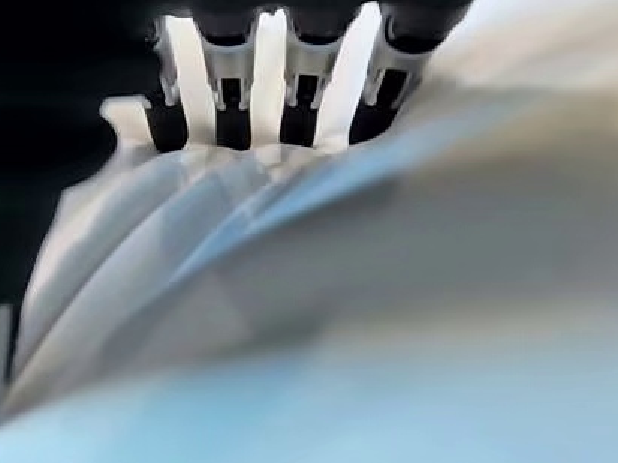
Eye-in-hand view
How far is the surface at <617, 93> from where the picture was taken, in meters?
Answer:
0.136 m
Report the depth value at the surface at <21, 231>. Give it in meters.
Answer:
0.065 m
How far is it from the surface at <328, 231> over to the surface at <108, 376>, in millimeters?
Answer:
55 mm
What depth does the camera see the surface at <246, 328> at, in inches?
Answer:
3.6 in
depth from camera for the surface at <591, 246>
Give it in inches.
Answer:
4.3 in
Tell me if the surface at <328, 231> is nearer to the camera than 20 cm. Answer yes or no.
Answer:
Yes
